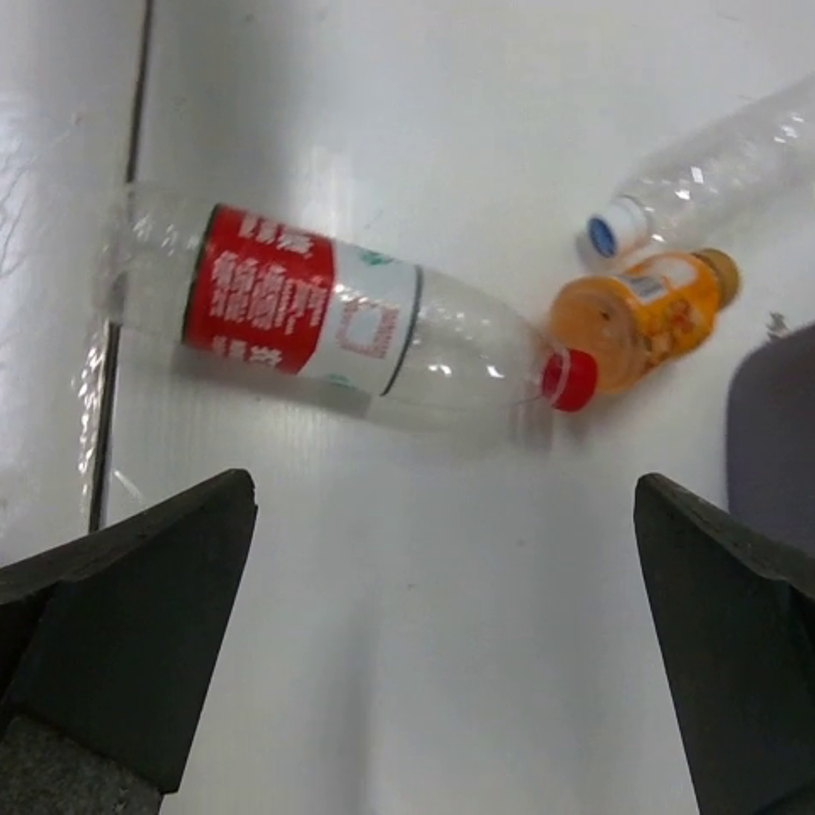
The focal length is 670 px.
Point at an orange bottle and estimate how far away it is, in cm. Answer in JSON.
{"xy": [642, 318], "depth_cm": 31.6}
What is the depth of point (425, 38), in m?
0.38
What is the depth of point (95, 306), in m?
0.29
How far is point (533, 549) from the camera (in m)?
0.35
